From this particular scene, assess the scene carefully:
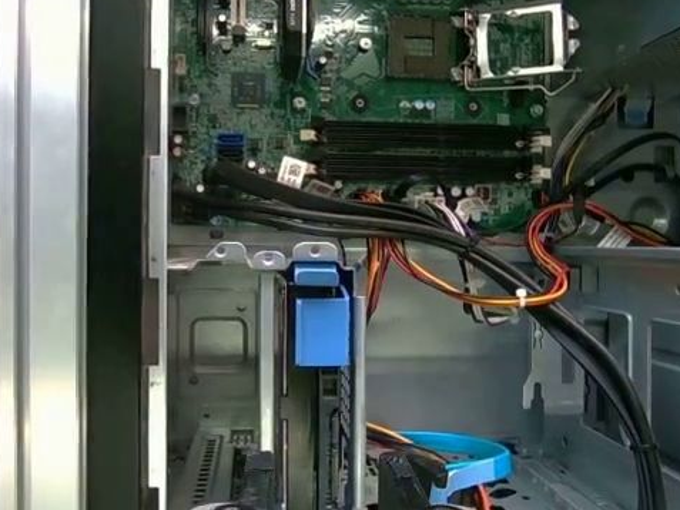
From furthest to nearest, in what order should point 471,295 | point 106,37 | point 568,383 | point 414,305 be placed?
1. point 414,305
2. point 568,383
3. point 471,295
4. point 106,37

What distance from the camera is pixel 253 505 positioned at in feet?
0.39

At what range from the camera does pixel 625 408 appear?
0.880 ft

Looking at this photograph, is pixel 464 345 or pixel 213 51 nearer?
pixel 213 51

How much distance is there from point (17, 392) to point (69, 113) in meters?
0.18

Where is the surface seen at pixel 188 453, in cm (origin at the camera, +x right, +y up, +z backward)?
(-8.7, -11.5, -32.1)

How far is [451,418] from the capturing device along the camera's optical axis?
0.39m

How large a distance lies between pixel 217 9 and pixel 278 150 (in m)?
0.10

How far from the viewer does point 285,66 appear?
1.028 feet

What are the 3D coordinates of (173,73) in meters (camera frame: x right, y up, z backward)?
(-0.104, 0.114, -0.343)

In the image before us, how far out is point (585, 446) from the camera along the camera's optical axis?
34.1cm

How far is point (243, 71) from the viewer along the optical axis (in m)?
0.35

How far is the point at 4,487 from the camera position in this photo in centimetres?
34.8

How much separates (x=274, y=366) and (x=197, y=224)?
0.15 metres

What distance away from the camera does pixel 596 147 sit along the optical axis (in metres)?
0.39

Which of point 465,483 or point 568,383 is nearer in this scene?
point 465,483

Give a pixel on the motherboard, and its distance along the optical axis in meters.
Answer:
[414, 53], 0.365 meters

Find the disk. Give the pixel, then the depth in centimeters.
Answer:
(321,324), 21.9 centimeters

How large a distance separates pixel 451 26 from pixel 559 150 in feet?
0.35
